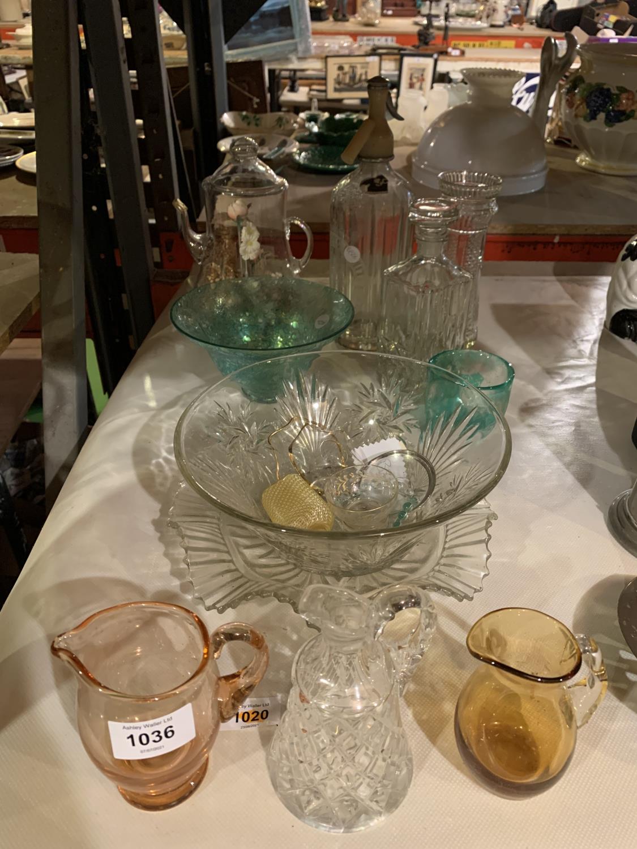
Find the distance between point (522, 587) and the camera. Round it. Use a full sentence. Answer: The camera sees point (522, 587) at a depth of 71cm.
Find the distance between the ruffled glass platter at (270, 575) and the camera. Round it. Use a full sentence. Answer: The camera sees the ruffled glass platter at (270, 575) at a depth of 69cm.
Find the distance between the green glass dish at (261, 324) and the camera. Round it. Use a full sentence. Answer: The camera sees the green glass dish at (261, 324) at a depth of 96cm.
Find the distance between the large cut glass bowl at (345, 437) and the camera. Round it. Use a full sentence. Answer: The camera sees the large cut glass bowl at (345, 437) at a depth of 82cm.
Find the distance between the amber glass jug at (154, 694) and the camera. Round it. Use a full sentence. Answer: The camera sees the amber glass jug at (154, 694) at a depth of 56cm.
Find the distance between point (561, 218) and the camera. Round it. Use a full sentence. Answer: The camera sees point (561, 218) at a depth of 128cm.
